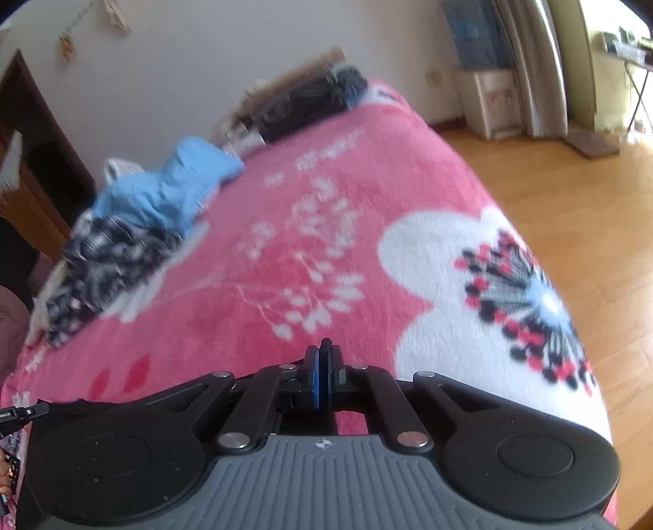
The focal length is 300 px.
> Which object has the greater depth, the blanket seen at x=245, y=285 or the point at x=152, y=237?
The point at x=152, y=237
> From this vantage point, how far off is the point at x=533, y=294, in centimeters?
16.3 centimeters
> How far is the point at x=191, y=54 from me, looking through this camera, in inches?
43.7 inches
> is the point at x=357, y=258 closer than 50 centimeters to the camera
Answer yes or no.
Yes
